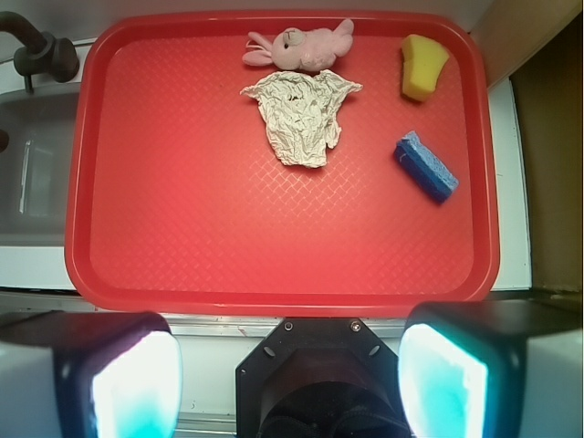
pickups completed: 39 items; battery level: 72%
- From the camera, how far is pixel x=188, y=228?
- around 0.295m
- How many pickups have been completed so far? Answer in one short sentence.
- So far, 39 items have been picked up.
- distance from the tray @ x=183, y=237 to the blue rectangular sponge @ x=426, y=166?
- around 0.241m
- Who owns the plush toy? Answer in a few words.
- Can't tell from the photo.
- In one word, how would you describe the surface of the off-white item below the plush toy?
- Wrinkled
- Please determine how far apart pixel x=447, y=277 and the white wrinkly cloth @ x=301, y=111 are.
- around 0.215m
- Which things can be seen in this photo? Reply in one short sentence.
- There is a red tray holding a pink plush toy, a crumpled off-white item, a yellow sponge and a blue sponge, with a sink and faucet beside it.
